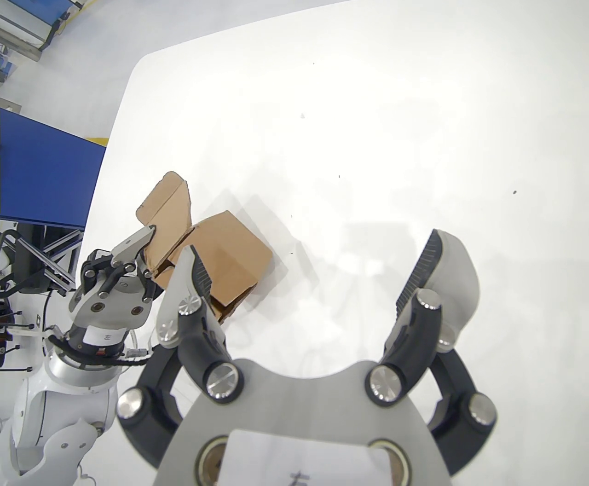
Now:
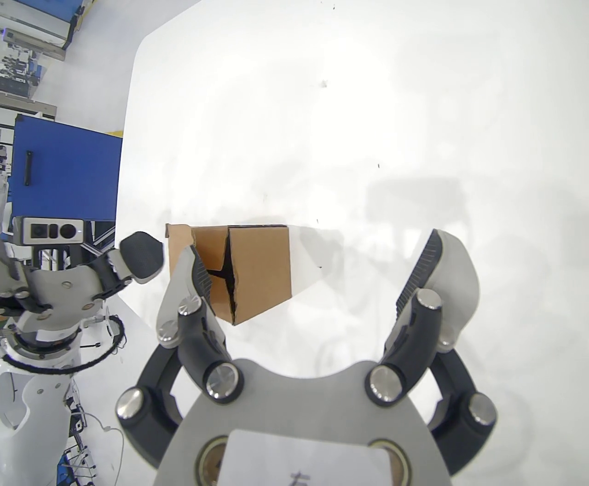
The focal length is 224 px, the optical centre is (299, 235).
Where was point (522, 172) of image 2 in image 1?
[432, 182]
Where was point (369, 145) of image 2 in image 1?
[335, 161]
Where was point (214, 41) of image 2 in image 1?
[215, 70]
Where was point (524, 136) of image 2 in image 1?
[433, 159]
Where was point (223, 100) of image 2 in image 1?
[220, 118]
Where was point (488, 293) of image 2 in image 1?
hidden
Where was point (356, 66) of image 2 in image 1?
[328, 105]
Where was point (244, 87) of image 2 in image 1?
[240, 110]
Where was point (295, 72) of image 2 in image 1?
[282, 104]
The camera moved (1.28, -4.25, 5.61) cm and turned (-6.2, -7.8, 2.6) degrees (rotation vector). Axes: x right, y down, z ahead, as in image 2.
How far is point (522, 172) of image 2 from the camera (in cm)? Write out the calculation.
Same point in image 1: (432, 182)
Lens distortion: too large to triangulate
Depth ~ 14.4 cm
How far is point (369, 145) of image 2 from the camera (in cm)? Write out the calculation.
Same point in image 1: (335, 161)
Lens distortion: small
Without the rotation = (335, 161) rotated by (6.2, 7.8, -2.6) degrees = (365, 128)
Parallax in y = 128 - 145 = -17 px
Pixels from centre = 128 - 235 = -107 px
Depth = (focal length * move down - pixels from centre * move ahead) / parallax = (224 * (-4.25) - (-107) * 5.61) / (-17) = (-952 - (-600.27)) / (-17) = -351.73 / (-17) = 20.7 cm
